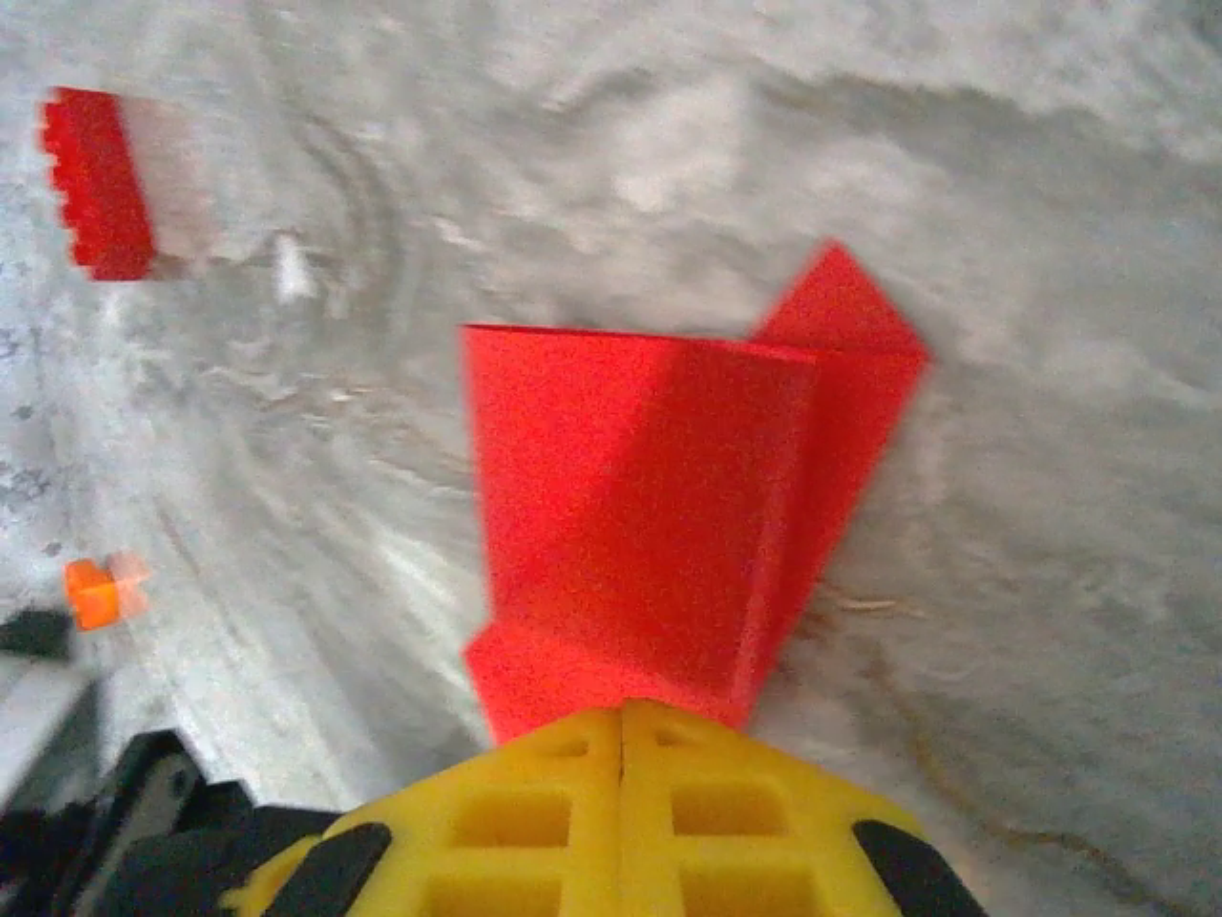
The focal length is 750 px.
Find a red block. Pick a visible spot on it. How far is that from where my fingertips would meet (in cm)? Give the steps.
Where the fingertips would meet: pixel (622, 741), depth ~ 9.3 cm
Red block: pixel (96, 180), depth ~ 27.2 cm
Forward = object depth - fingertip depth = 27.2 - 9.3 = 17.9 cm
Right of the fingertips ~ -19.2 cm
Down from the fingertips ~ -13.8 cm
Straight-line distance = sqrt(forward**2 + right**2 + down**2) = sqrt(17.9**2 + (-19.2)**2 + (-13.8)**2) = 29.7 cm
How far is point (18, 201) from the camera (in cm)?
50.6
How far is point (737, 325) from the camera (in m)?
0.10
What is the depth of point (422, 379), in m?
0.15
